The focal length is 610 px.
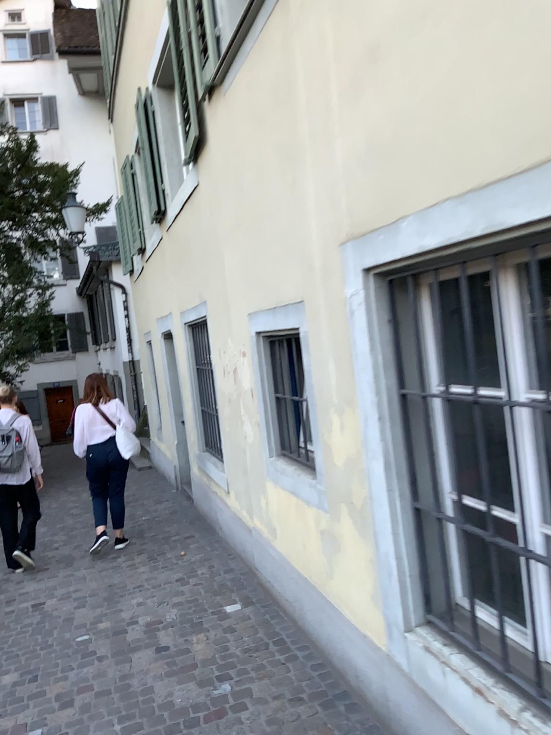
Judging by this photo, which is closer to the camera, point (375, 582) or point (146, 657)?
point (375, 582)

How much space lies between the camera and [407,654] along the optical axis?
225 cm

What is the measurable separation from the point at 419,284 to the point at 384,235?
0.91 ft

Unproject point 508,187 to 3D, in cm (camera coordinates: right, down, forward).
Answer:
(56, -41, 146)

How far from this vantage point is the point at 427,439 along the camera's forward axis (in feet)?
7.33

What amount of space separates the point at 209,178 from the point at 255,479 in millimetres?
2168

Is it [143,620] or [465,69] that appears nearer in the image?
[465,69]

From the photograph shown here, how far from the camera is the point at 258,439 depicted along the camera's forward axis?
13.2 feet

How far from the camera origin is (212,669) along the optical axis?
124 inches

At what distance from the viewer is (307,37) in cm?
247

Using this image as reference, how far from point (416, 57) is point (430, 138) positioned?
0.24m

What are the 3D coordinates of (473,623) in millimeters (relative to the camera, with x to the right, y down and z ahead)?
(687, 908, 2104)

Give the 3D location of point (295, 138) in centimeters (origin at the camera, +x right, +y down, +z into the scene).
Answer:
(9, -98, 271)

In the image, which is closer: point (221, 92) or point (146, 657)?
point (146, 657)

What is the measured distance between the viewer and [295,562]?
3.51 m

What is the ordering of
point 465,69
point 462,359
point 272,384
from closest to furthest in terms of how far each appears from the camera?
point 465,69 → point 462,359 → point 272,384

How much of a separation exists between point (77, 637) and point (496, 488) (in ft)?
9.67

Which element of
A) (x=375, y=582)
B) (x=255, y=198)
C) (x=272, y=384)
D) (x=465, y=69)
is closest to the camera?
(x=465, y=69)

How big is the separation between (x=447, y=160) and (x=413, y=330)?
0.74 metres

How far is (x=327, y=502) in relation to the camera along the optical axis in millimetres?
2896

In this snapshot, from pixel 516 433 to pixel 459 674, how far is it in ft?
2.69

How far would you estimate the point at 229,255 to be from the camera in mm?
4055

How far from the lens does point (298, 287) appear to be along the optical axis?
289cm
